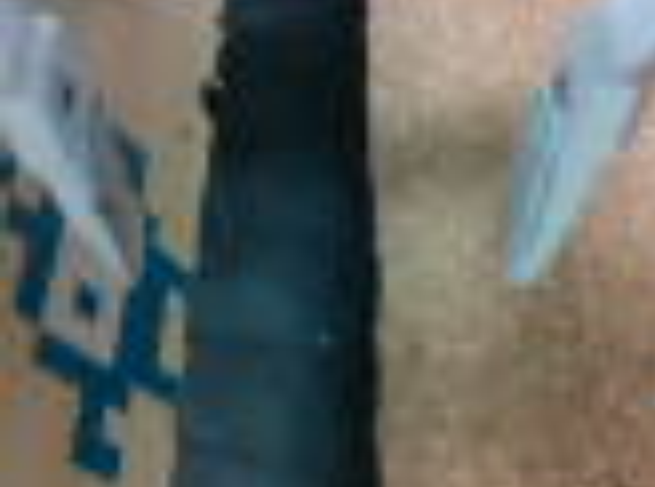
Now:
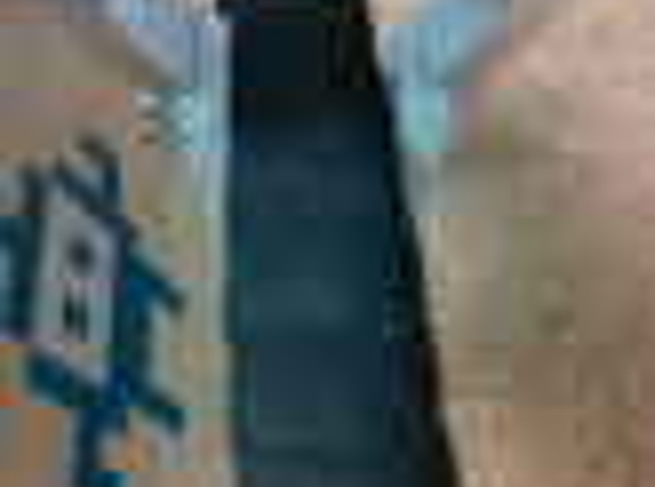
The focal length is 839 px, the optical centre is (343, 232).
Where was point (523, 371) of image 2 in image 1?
out of view
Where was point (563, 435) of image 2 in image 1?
out of view
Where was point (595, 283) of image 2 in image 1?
out of view
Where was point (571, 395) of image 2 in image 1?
out of view
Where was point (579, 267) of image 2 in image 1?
out of view
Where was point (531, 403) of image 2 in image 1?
out of view
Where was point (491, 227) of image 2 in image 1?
out of view
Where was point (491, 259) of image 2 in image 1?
out of view
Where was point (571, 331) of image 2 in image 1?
out of view
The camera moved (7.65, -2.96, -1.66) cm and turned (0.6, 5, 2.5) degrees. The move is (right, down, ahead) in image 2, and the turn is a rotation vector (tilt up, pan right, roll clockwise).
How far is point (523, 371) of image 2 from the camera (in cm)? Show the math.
Match in image 1: out of view, so can't triangulate
Estimated depth: about 26.4 cm
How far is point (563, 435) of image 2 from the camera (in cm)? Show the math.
Match in image 1: out of view, so can't triangulate
Estimated depth: about 25.1 cm
